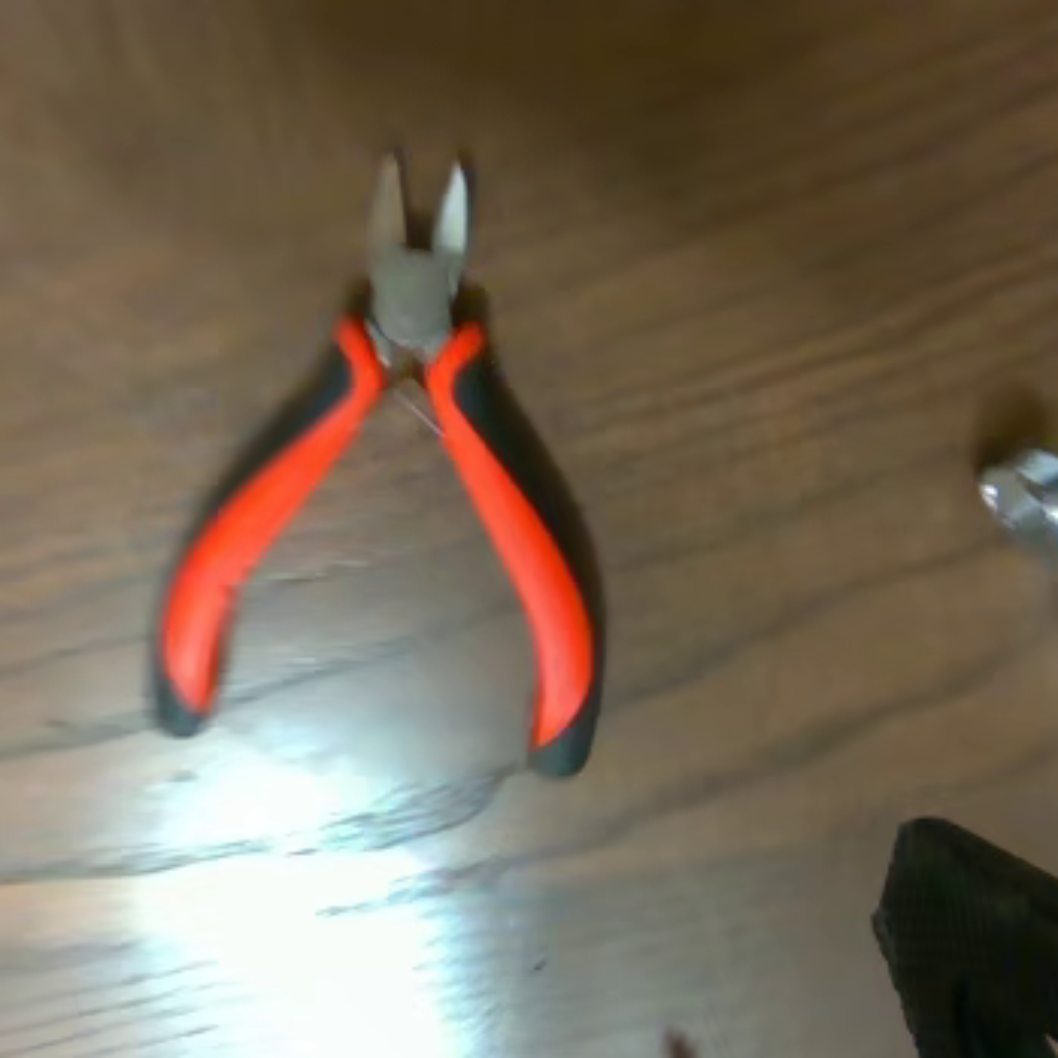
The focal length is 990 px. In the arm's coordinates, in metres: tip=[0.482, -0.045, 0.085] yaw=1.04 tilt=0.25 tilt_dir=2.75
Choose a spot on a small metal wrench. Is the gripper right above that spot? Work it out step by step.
Small metal wrench: pixel (1029, 486)
Spot straight below the gripper: (423, 636)
Error right in the picture ≈ 0.105 m
Error up in the picture ≈ 0.030 m
Picture right, in the arm's axes = (cos(yaw), sin(yaw)) = (cos(1.04), sin(1.04)) = (0.506, 0.862)
Picture up, in the arm's axes = (-sin(yaw), cos(yaw)) = (-0.862, 0.506)
Move = error right · picture right + error up · picture up = 0.105 · (0.506, 0.862) + 0.030 · (-0.862, 0.506) = (0.027, 0.106) m
Goal = tip + move = (0.482, -0.045) + (0.027, 0.106) = (0.509, 0.061) m
Distance to move = √(0.027² + 0.106²) = 0.109 m
Lined up (within 0.02 m)? 0.109 ≥ 0.02, so no
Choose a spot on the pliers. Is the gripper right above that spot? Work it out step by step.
Pliers: pixel (401, 338)
Spot straight below the gripper: (423, 636)
Error right in the picture ≈ -0.005 m
Error up in the picture ≈ 0.055 m
Picture right, in the arm's axes = (cos(yaw), sin(yaw)) = (cos(1.04), sin(1.04)) = (0.506, 0.862)
Picture up, in the arm's axes = (-sin(yaw), cos(yaw)) = (-0.862, 0.506)
Move = error right · picture right + error up · picture up = -0.005 · (0.506, 0.862) + 0.055 · (-0.862, 0.506) = (-0.050, 0.024) m
Goal = tip + move = (0.482, -0.045) + (-0.050, 0.024) = (0.432, -0.021) m
Distance to move = √((-0.050)² + 0.024²) = 0.055 m
Lined up (within 0.02 m)? 0.055 ≥ 0.02, so no
